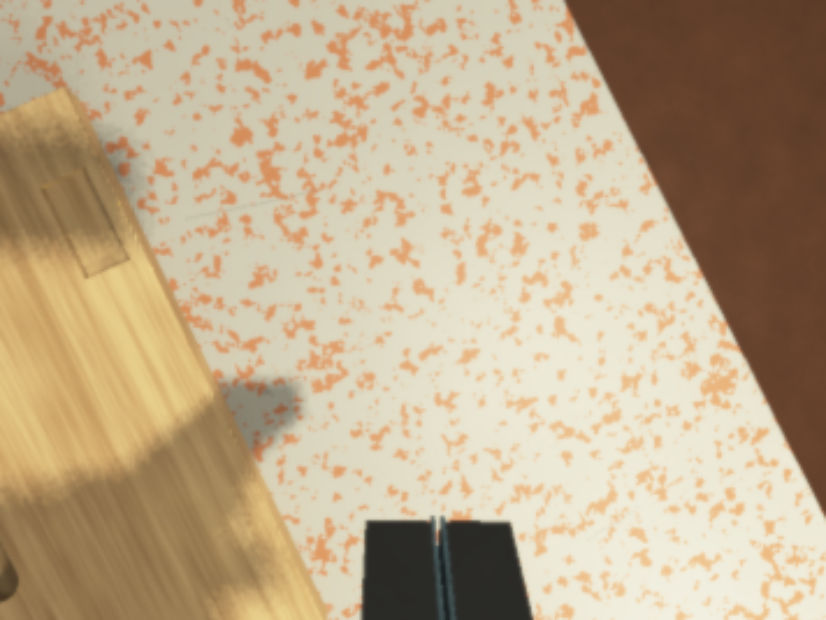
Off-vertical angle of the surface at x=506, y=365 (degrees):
90
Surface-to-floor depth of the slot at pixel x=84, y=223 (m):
0.004
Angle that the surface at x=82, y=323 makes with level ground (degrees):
0
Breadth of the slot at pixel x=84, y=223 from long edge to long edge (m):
0.017
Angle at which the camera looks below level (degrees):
84
